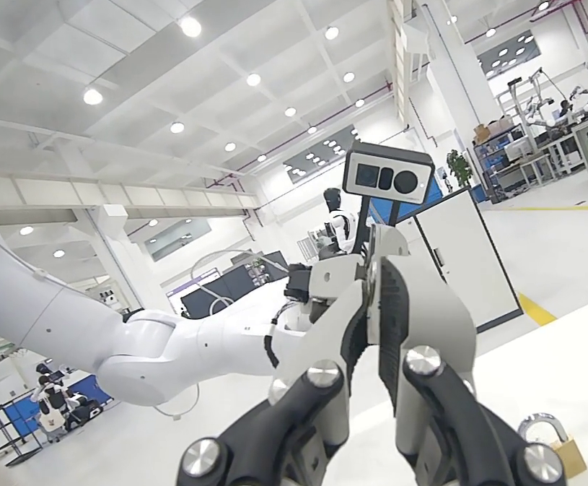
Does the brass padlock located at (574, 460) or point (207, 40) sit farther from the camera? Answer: point (207, 40)
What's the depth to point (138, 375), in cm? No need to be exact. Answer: 47 cm
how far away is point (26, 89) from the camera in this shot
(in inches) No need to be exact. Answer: 142 in
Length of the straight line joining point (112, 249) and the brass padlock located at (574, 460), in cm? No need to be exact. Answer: 598 cm
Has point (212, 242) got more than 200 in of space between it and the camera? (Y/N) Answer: Y
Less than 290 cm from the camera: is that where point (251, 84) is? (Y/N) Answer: N
